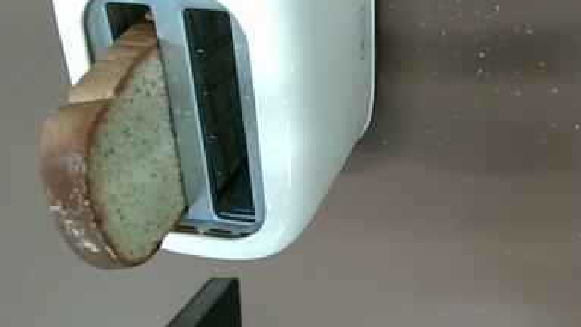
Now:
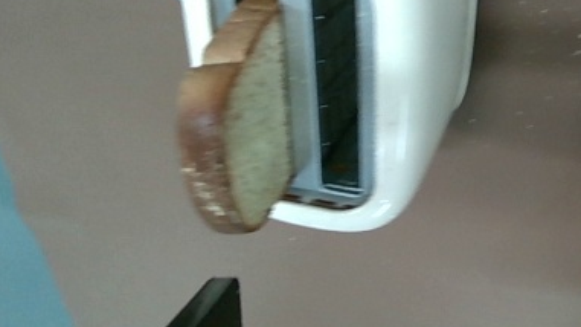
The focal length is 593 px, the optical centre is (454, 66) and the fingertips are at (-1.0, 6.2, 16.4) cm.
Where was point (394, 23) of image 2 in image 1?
[270, 53]
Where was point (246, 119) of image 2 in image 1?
[119, 155]
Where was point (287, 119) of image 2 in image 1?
[175, 152]
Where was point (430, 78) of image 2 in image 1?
[319, 104]
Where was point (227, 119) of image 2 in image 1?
[96, 156]
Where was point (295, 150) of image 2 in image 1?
[185, 182]
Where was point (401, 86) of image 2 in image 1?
[283, 113]
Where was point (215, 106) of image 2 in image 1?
[81, 144]
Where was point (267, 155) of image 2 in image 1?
[151, 188]
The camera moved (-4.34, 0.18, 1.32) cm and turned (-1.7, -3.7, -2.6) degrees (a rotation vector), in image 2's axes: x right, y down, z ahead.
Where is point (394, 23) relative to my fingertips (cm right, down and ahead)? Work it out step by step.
Match in image 1: (270, 53)
Lens distortion: small
Without the rotation = (270, 53) rotated by (1.7, 3.7, 2.6) degrees = (312, 28)
Parallax in x = 312 − 394 = -82 px
Pixels from centre = 312 − 454 = -142 px
Depth = (focal length × move right − pixels from centre × move ahead) ÷ parallax = (593 × (-4.34) − (-142) × 1.32) ÷ (-82) = (-2573.62 − (-187.44)) ÷ (-82) = -2386.18 ÷ (-82) = 29.1 cm
Right of the camera = (x − centre x) × depth ÷ focal length = (394 − 454) × 29.1 ÷ 593 = -2.9 cm
Down from the camera = (y − centre y) × depth ÷ focal length = (23 − 66) × 29.1 ÷ 593 = -2.1 cm
From the fingertips = (right, down, depth) − fingertips = (-2.9, -2.1, 29.1) − (-1.0, 6.2, 16.4) = (-1.9, -8.3, 12.7) cm
Between the fingers? no
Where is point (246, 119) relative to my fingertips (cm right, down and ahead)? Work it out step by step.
Match in image 1: (119, 155)
Lens distortion: small
Without the rotation = (119, 155) rotated by (1.7, 3.7, 2.6) degrees = (166, 121)
Parallax in x = 166 − 246 = -80 px
Pixels from centre = 166 − 454 = -288 px
Depth = (focal length × move right − pixels from centre × move ahead) ÷ parallax = (593 × (-4.34) − (-288) × 1.32) ÷ (-80) = (-2573.62 − (-380.16)) ÷ (-80) = -2193.46 ÷ (-80) = 27.4 cm
Right of the camera = (x − centre x) × depth ÷ focal length = (246 − 454) × 27.4 ÷ 593 = -9.6 cm
Down from the camera = (y − centre y) × depth ÷ focal length = (119 − 66) × 27.4 ÷ 593 = 2.4 cm
From the fingertips = (right, down, depth) − fingertips = (-9.6, 2.4, 27.4) − (-1.0, 6.2, 16.4) = (-8.6, -3.8, 11.0) cm
Between the fingers? no
